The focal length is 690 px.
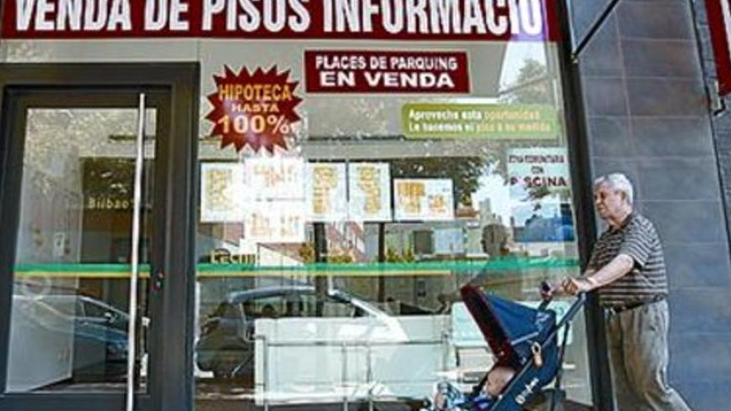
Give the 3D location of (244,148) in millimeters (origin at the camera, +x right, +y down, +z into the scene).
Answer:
(-864, -407, 4888)

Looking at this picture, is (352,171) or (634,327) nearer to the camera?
(634,327)

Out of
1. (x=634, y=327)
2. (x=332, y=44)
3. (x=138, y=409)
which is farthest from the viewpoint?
(x=332, y=44)

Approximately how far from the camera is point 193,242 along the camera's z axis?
13.7 ft

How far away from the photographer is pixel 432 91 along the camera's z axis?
491 centimetres

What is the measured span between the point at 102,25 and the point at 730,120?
13.2 ft

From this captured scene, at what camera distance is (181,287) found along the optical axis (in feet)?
13.2

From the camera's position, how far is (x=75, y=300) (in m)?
4.18

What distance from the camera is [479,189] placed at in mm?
5145

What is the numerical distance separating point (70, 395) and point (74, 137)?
1.58m

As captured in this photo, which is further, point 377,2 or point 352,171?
point 352,171

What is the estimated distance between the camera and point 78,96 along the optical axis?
168 inches

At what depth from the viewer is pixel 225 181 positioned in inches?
185

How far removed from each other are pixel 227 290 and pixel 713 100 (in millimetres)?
3284

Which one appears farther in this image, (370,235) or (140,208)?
(370,235)

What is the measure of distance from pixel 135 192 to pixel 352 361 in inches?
69.1

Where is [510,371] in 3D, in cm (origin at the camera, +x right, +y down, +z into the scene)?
(62, 70, 294)

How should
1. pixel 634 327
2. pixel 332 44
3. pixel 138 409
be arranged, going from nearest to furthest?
pixel 634 327, pixel 138 409, pixel 332 44

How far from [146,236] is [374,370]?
5.50 feet

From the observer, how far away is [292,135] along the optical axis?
5160 mm

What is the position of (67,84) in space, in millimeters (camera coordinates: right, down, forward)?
(-1855, -749, 4231)

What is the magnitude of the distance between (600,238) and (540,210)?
1360mm

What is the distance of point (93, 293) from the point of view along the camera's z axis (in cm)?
416
